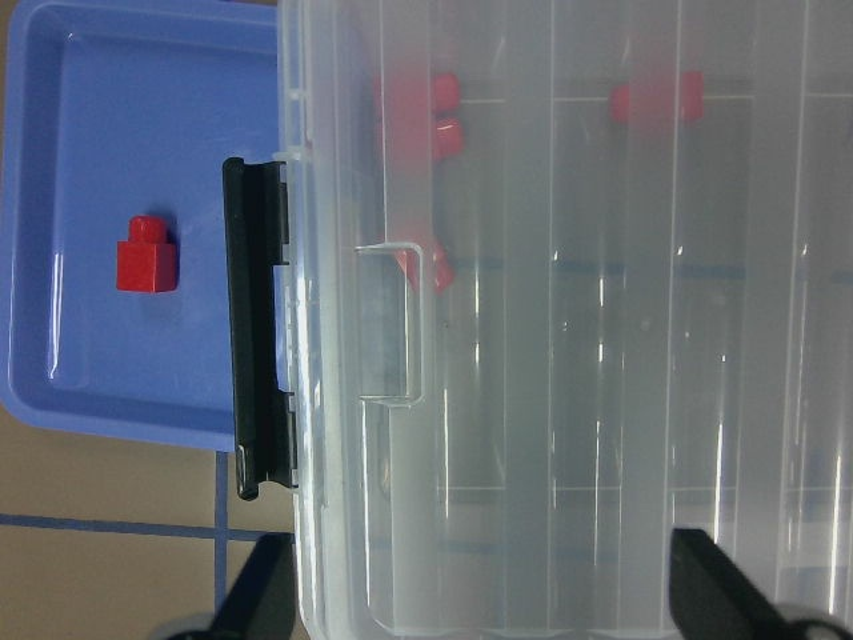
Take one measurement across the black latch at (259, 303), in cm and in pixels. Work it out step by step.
Physical span: about 16.6 cm
Edges: (254, 165), (267, 481)
Span in pixels = sqrt((267 - 254)^2 + (481 - 165)^2) = 316 px
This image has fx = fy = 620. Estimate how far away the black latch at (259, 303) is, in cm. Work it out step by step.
Depth = focal length * physical span / span in pixels = 620 * 16.6 / 316 = 32.6 cm
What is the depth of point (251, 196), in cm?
31.4
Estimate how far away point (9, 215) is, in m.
0.462
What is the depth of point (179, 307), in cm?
49.5
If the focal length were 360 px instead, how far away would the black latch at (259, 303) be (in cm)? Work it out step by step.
Depth = focal length * physical span / span in pixels = 360 * 16.6 / 316 = 18.9 cm
